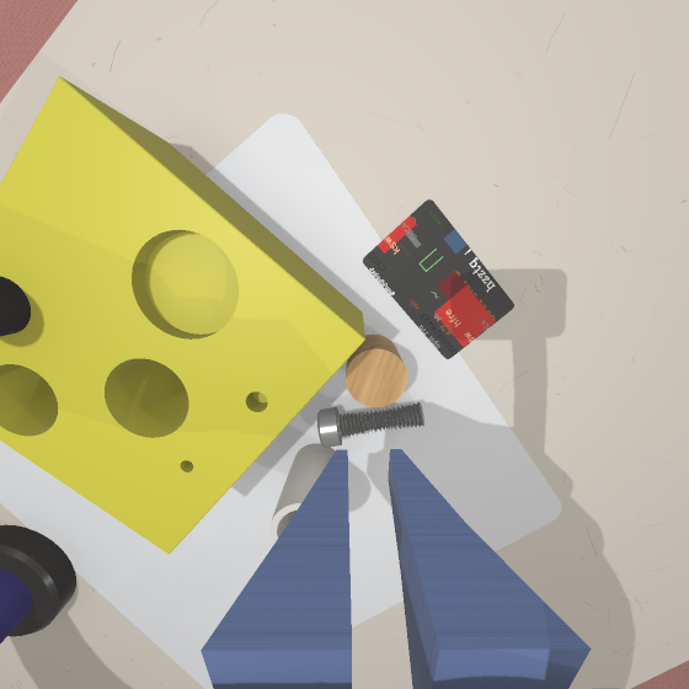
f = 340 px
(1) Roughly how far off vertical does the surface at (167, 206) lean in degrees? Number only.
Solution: 90
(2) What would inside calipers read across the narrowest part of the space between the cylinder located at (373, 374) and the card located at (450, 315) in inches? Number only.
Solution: 0.7
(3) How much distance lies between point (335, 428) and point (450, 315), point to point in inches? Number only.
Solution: 4.0
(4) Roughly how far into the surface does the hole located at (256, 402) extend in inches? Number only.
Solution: 0.4
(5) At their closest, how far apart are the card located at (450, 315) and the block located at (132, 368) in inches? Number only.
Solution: 0.8
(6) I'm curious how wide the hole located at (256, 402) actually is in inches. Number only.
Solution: 0.4
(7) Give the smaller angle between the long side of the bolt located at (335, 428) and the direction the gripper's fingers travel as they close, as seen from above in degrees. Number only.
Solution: 10
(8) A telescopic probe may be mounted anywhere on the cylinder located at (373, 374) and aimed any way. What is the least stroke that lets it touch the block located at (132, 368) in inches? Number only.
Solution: 0.4
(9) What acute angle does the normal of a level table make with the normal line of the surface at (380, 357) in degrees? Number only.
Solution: 1
